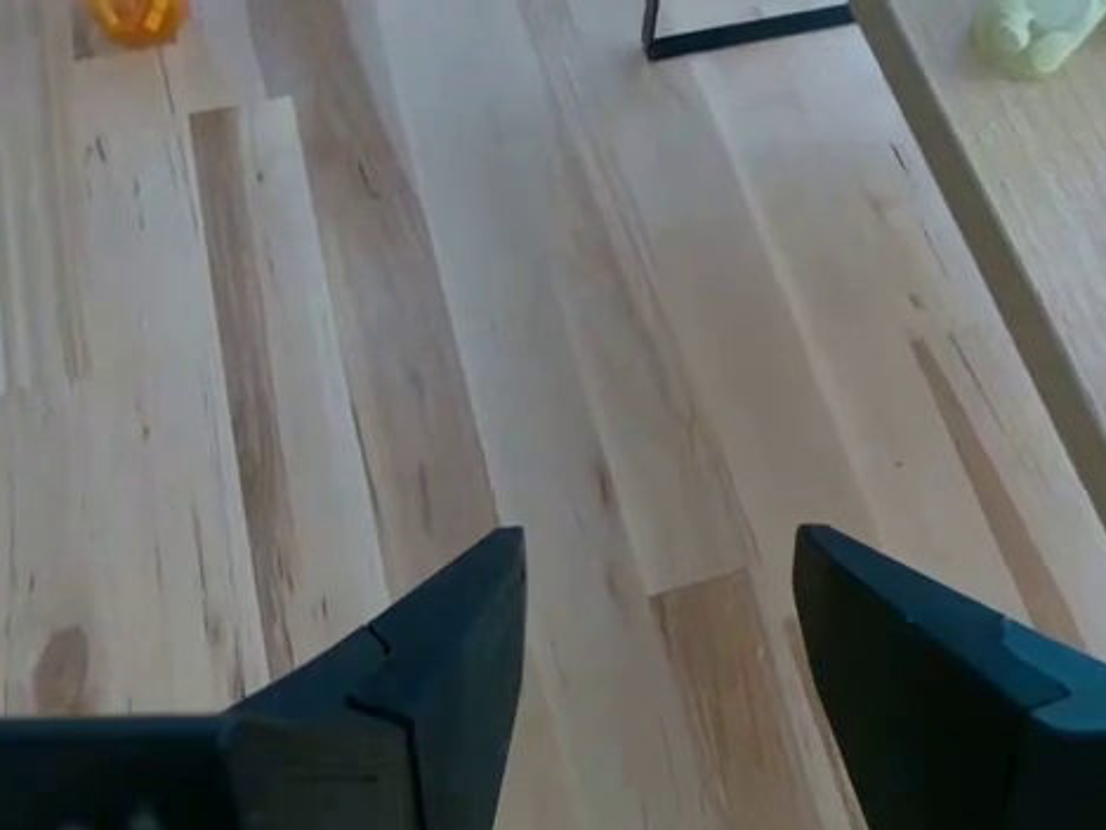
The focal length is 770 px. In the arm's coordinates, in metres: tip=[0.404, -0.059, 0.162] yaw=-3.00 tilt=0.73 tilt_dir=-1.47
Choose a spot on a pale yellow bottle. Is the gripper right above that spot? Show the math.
Pale yellow bottle: pixel (1034, 34)
Where the gripper would land: (612, 656)
Error right in the image ≈ 0.090 m
Error up in the image ≈ 0.126 m
Image right, in the arm's axes = (cos(yaw), sin(yaw)) = (cos(-3.00), sin(-3.00)) = (-0.990, -0.141)
Image up, in the arm's axes = (-sin(yaw), cos(yaw)) = (0.141, -0.990)
Move = error right × image right + error up × image up = 0.090 × (-0.990, -0.141) + 0.126 × (0.141, -0.990) = (-0.071, -0.137) m
Target = tip + move = (0.404, -0.059) + (-0.071, -0.137) = (0.333, -0.196) m
Length of the move = √((-0.071)² + (-0.137)²) = 0.154 m
Lined up (within 0.02 m)? 0.154 ≥ 0.02, so no
